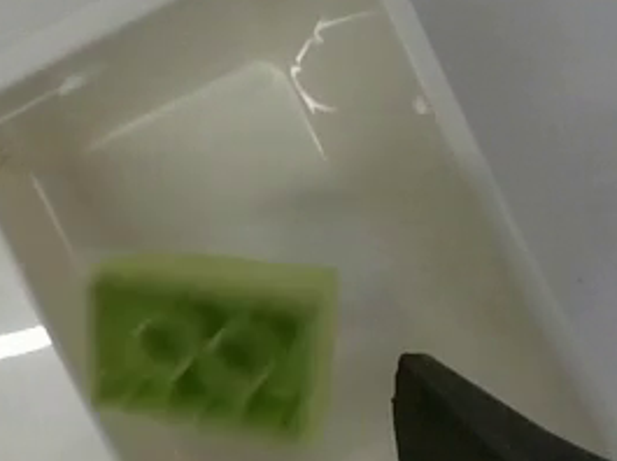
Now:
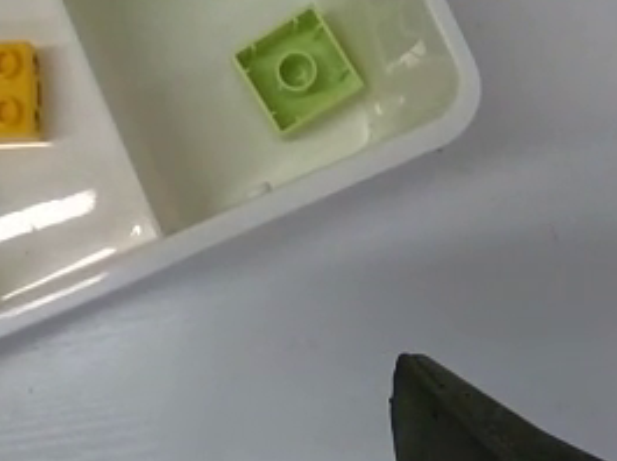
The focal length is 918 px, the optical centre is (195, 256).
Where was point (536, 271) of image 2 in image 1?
out of view
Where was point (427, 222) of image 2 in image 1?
out of view
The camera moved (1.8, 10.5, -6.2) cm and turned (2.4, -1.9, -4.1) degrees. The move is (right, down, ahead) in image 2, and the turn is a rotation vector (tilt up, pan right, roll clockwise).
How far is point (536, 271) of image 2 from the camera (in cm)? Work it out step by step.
In image 1: out of view, so can't triangulate
Estimated depth ≈ 31.5 cm
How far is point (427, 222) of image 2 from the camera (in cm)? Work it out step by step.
In image 1: out of view, so can't triangulate
Estimated depth ≈ 31.7 cm
